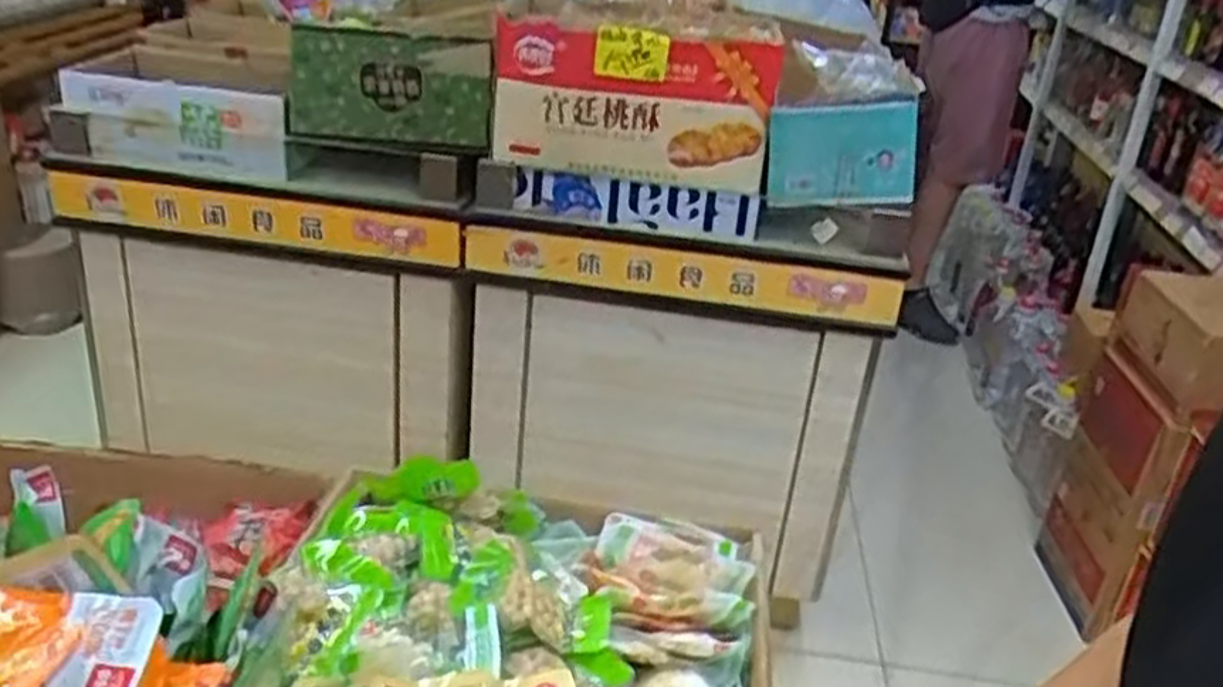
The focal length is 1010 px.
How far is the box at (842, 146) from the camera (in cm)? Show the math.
Edge pixels: (767, 153), (917, 153)
Actual size ≈ 22.3 cm
Apparent size = 917 - 767 = 150 px
Distance from the camera = focal length * actual size / apparent size = 1010 * 22.3 / 150 = 150.2 cm
